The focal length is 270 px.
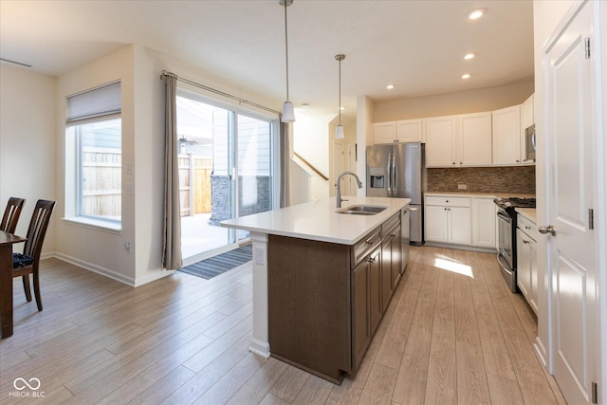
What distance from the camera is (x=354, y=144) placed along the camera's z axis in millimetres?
7785

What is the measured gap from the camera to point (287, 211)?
2617 millimetres

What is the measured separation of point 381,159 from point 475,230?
1877 mm

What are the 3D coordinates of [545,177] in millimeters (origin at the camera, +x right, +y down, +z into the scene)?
(1493, -152, 1688)

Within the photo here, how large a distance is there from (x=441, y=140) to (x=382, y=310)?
367 cm

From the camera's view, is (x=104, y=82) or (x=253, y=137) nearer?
(x=104, y=82)

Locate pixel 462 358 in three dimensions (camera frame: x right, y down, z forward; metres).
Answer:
(1.06, 1.04, 1.82)

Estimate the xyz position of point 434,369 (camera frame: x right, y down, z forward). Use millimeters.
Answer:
(828, 1052, 1727)

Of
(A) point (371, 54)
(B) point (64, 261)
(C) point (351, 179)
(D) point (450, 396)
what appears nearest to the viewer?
(D) point (450, 396)

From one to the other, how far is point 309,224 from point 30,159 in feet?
14.6

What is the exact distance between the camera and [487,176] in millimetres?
4719

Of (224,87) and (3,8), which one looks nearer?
(3,8)

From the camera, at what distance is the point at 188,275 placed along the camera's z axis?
3.46 meters

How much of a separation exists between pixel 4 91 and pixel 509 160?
7.21 meters

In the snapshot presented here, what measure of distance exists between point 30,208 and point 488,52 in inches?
256

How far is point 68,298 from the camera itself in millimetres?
2781

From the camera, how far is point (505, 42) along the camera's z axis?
3.12 meters

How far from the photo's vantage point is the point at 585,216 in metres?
1.21

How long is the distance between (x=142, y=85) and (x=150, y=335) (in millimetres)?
2656

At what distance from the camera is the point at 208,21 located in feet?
8.54

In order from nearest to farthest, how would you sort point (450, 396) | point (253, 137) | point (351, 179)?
point (450, 396), point (253, 137), point (351, 179)

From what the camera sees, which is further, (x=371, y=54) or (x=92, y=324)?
(x=371, y=54)

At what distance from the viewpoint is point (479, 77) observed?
4184 mm
